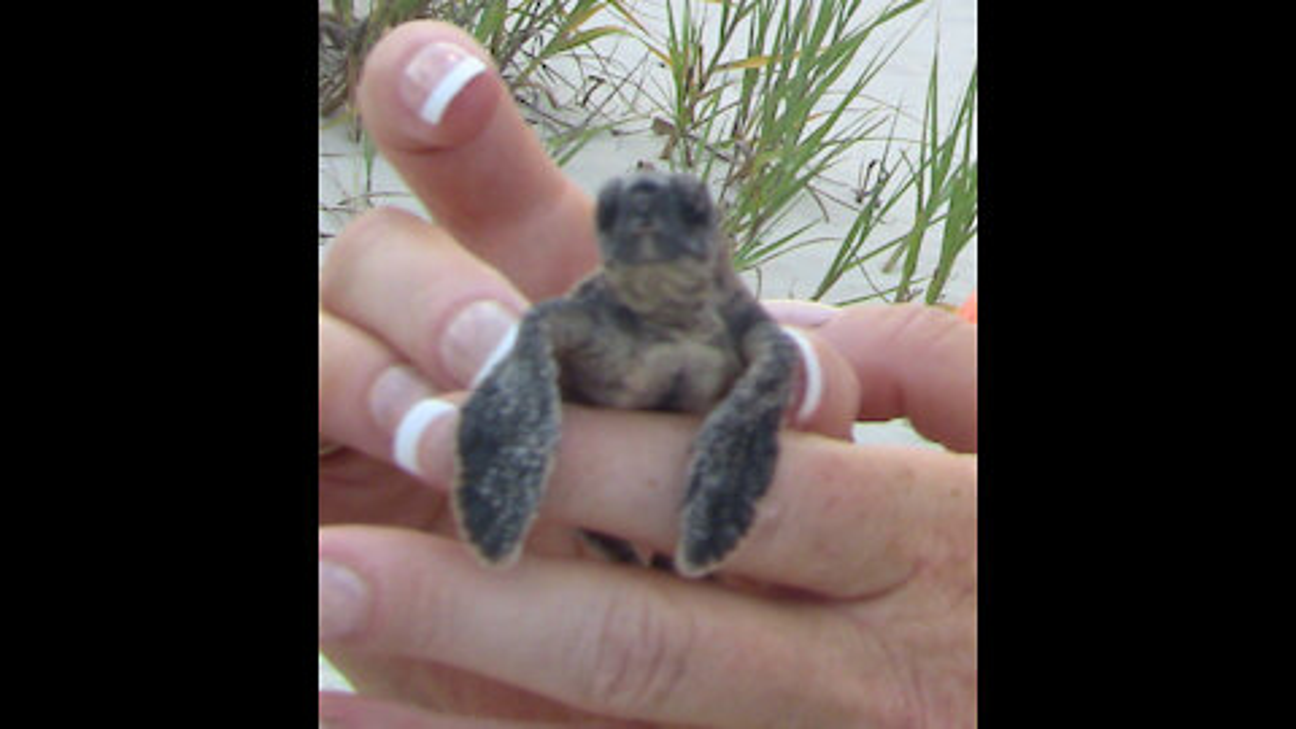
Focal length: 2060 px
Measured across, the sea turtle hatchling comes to 2 inches.
